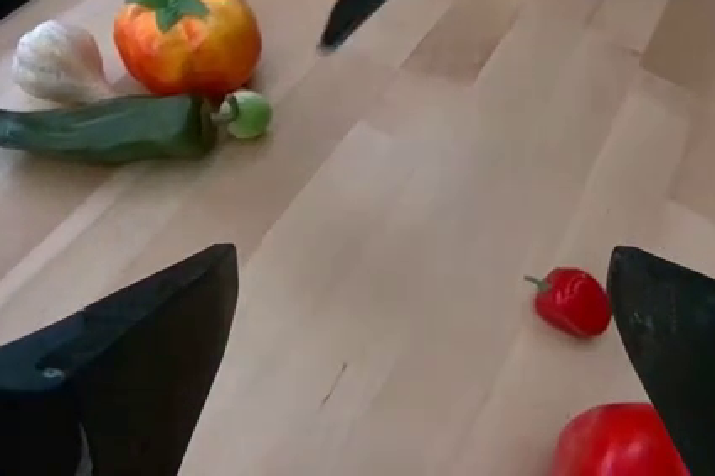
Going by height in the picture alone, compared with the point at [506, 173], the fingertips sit lower.
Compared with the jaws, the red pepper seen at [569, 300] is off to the right.
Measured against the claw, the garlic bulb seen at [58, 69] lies left.
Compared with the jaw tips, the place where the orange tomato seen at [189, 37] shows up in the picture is higher.
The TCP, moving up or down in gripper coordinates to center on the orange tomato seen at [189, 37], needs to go 27mm up.
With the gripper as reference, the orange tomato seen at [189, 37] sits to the left.
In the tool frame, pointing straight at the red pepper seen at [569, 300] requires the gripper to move down.
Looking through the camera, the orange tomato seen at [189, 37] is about 292mm away.
